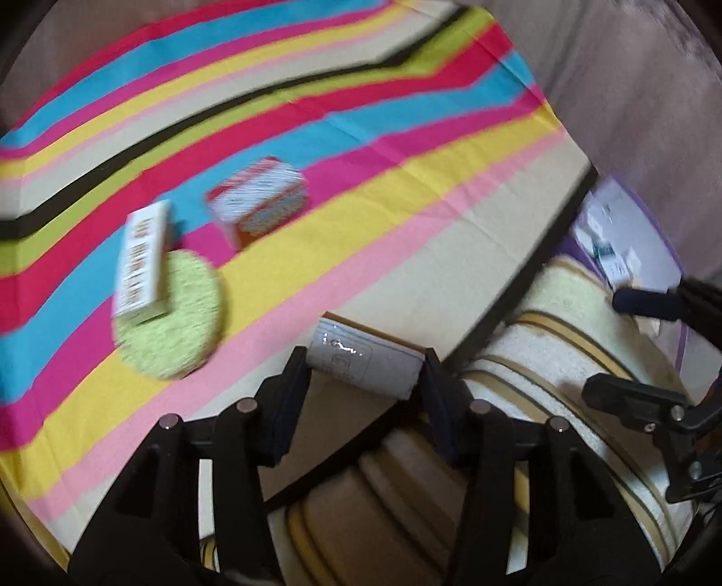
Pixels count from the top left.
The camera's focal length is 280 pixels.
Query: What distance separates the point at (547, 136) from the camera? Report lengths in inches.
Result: Looks like 12.9 inches.
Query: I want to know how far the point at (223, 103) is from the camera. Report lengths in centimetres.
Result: Somewhere near 27.3 centimetres.
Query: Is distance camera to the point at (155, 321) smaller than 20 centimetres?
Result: Yes
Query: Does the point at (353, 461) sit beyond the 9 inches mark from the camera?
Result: No
